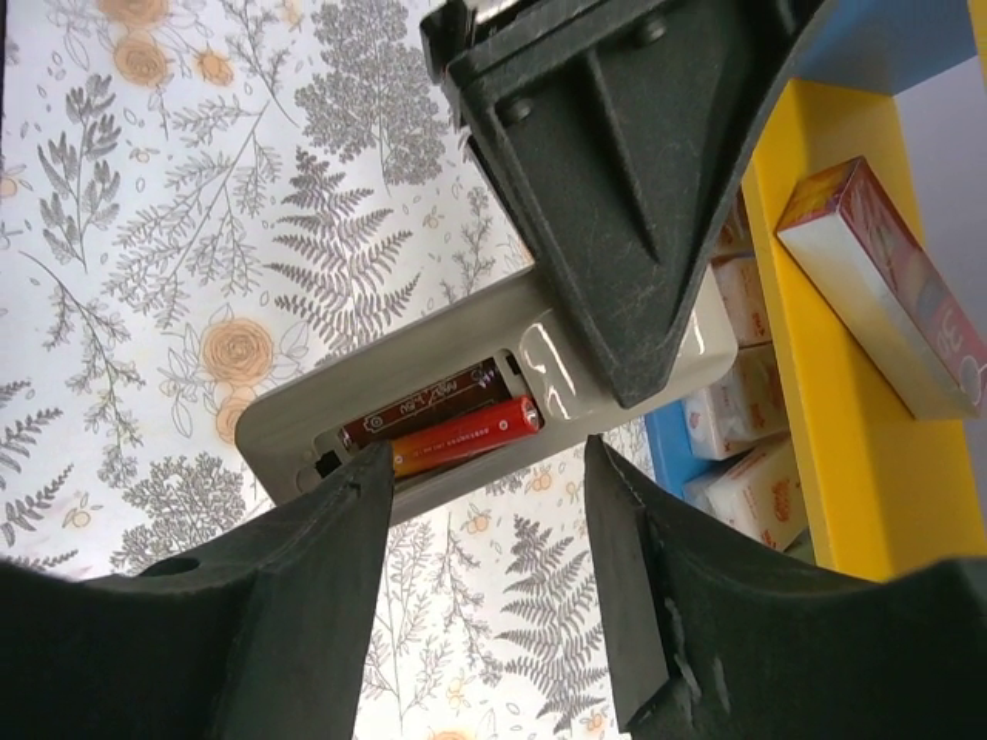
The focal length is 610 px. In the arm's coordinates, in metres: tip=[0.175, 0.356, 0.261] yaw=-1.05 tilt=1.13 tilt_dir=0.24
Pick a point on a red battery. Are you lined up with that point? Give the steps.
Red battery: pixel (485, 430)
Going straight down, the gripper lands at: (480, 455)
Gap right in the picture ~ -0.001 m
Gap up in the picture ~ 0.005 m
Picture right, in the arm's axes = (cos(yaw), sin(yaw)) = (cos(-1.05), sin(-1.05)) = (0.498, -0.867)
Picture up, in the arm's axes = (-sin(yaw), cos(yaw)) = (0.867, 0.498)
Move = gap right * picture right + gap up * picture up = -0.001 * (0.498, -0.867) + 0.005 * (0.867, 0.498) = (0.004, 0.003) m
New position = tip + move = (0.175, 0.356) + (0.004, 0.003) = (0.179, 0.359) m
Length of the move = sqrt(0.004**2 + 0.003**2) = 0.005 m
Lined up (within 0.02 m)? 0.005 < 0.02, so yes
